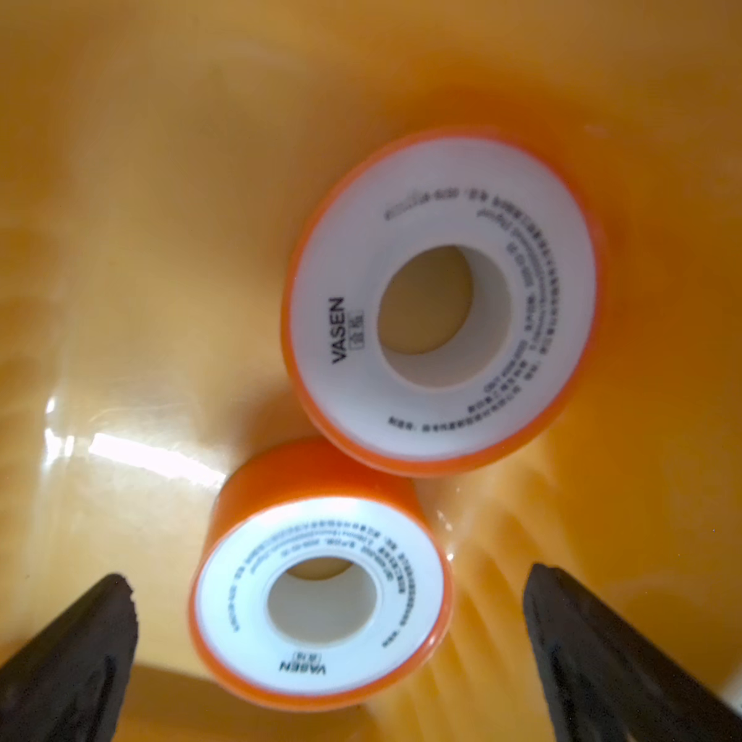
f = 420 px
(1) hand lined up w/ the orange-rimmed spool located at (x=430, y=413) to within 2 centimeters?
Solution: no
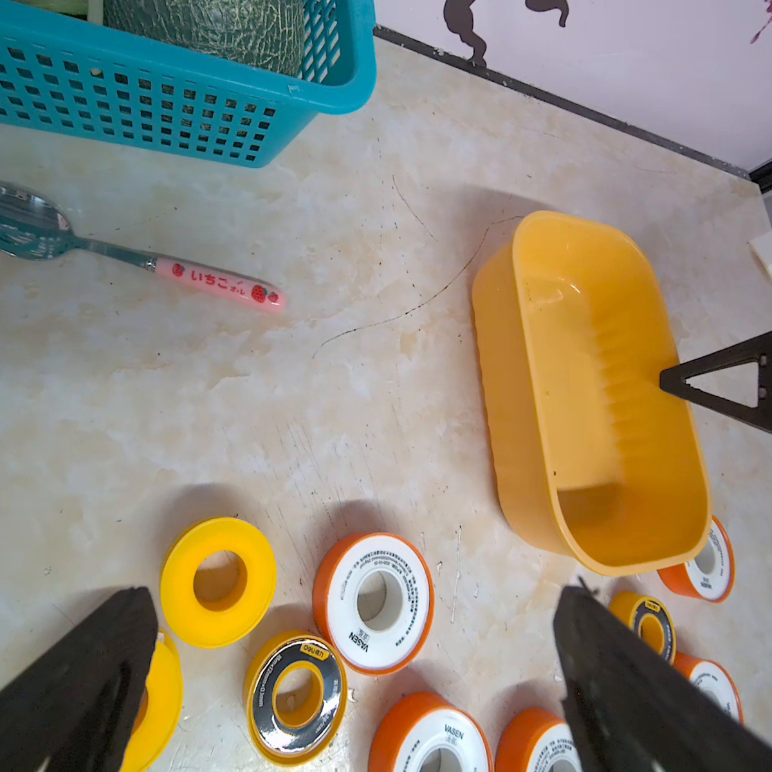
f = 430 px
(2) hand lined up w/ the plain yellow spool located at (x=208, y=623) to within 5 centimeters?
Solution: no
